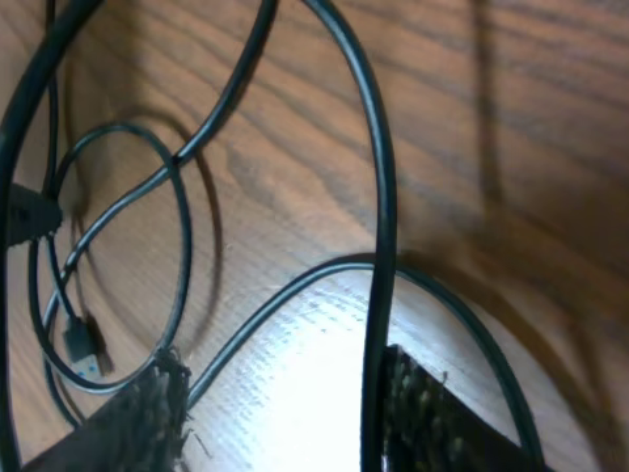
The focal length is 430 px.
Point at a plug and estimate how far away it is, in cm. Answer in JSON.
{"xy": [81, 336], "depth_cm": 21.7}
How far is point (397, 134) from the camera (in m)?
0.13
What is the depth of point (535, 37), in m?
0.11
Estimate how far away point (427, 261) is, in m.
0.13
